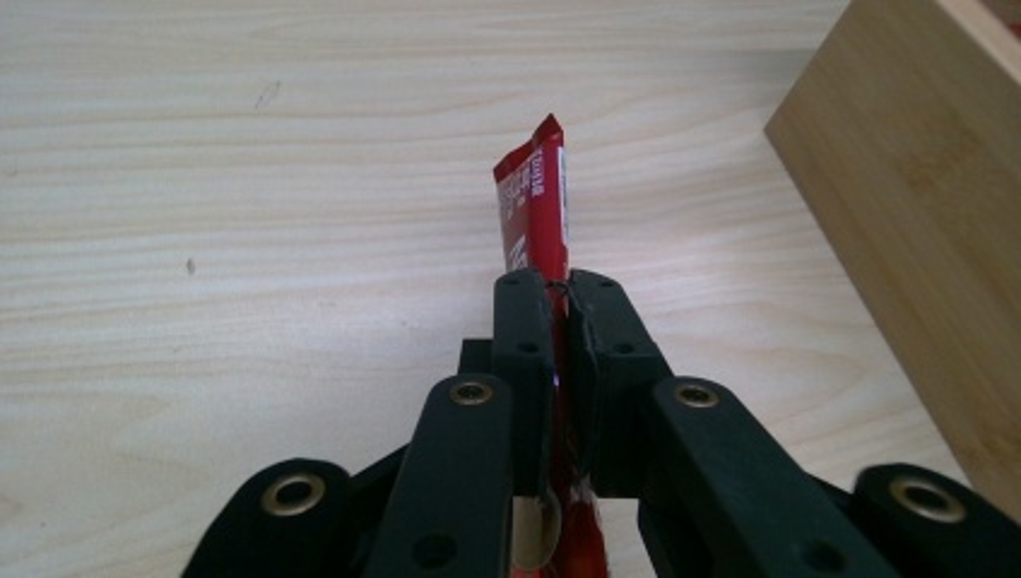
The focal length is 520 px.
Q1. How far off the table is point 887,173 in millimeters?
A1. 33 mm

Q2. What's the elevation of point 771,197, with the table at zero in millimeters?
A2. 0 mm

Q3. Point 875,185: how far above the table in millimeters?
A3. 28 mm

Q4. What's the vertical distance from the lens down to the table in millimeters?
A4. 146 mm

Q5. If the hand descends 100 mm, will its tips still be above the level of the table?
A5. no

